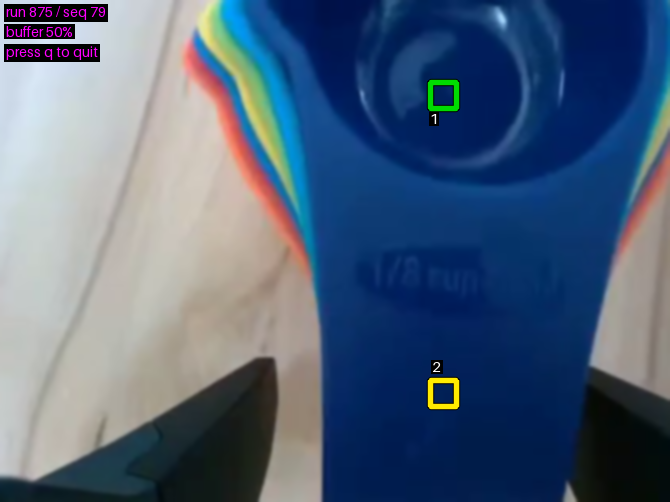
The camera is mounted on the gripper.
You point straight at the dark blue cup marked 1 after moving 0in to the right and 2in up.
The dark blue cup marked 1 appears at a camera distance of 3in.
